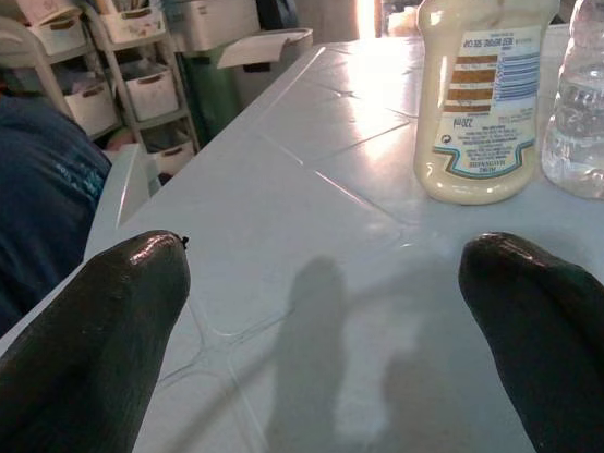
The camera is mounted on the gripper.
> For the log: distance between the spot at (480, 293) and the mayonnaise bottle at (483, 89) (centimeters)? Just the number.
13.9
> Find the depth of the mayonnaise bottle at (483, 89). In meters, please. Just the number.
0.200
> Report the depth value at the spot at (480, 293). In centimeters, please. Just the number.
9.4
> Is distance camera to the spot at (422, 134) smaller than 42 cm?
yes
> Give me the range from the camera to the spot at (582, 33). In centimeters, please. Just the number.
20.3
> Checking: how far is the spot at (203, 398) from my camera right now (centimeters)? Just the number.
15.1
